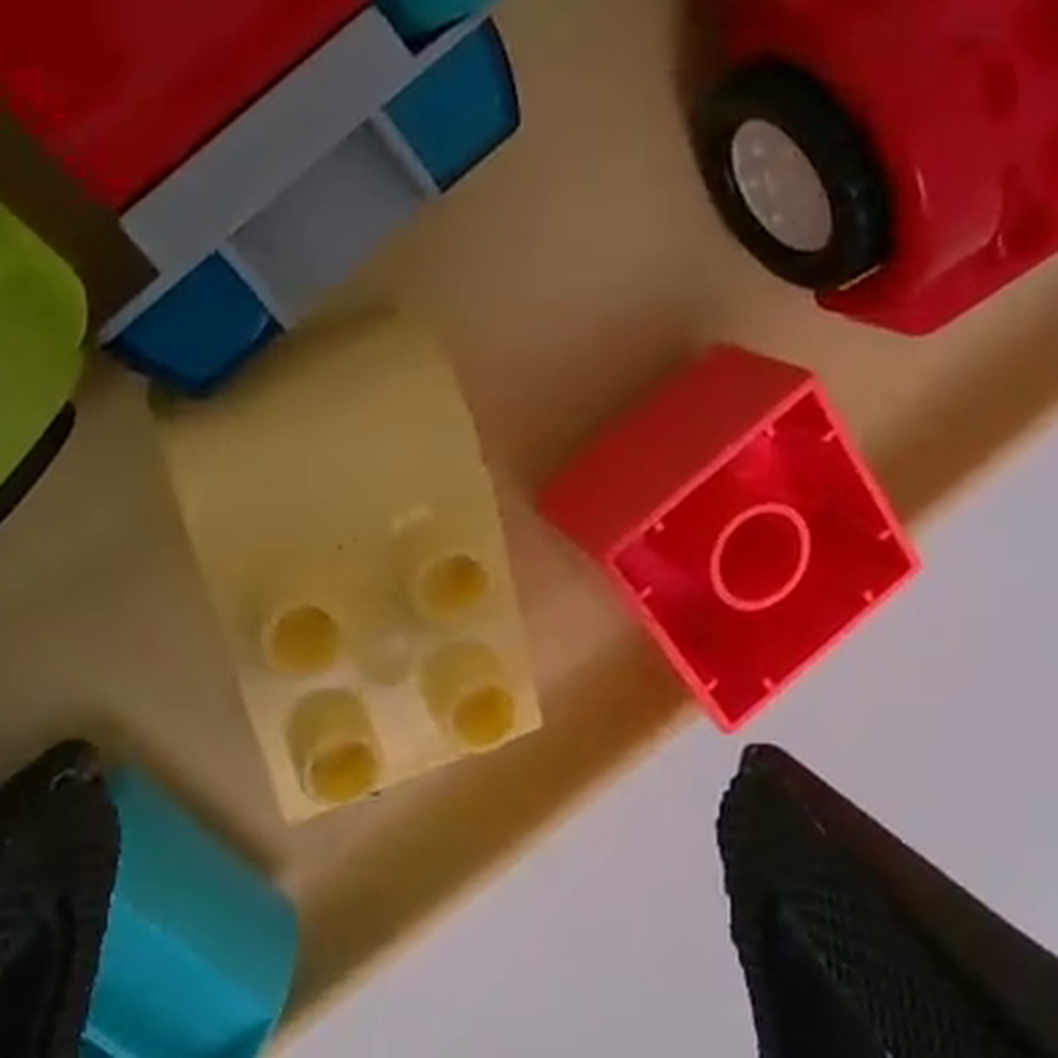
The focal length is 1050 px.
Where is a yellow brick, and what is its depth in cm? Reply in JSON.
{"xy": [337, 492], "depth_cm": 10.8}
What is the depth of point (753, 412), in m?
0.116
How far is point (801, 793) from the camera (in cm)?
8.1
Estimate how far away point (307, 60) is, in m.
0.097
